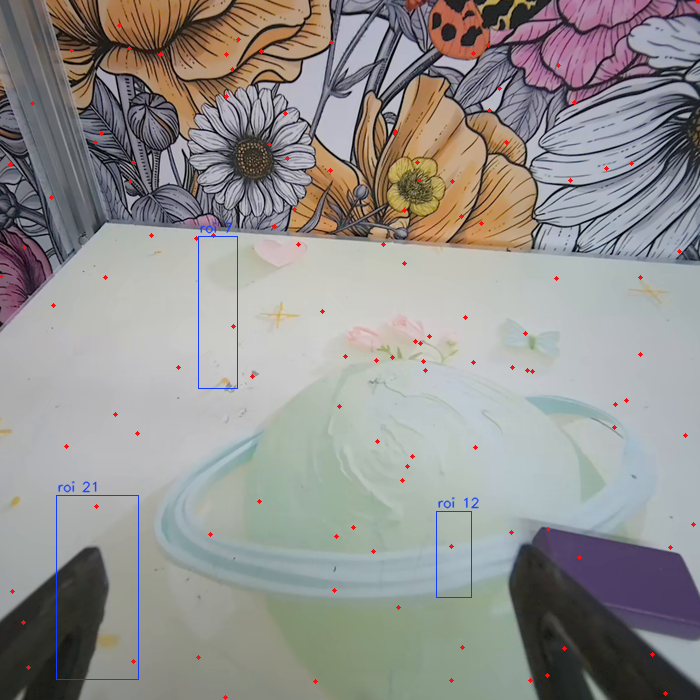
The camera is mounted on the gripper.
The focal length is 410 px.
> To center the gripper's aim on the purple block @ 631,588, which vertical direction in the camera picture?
Down
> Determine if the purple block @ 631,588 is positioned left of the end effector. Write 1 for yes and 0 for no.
0
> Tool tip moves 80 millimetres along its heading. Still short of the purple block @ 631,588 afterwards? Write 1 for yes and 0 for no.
0
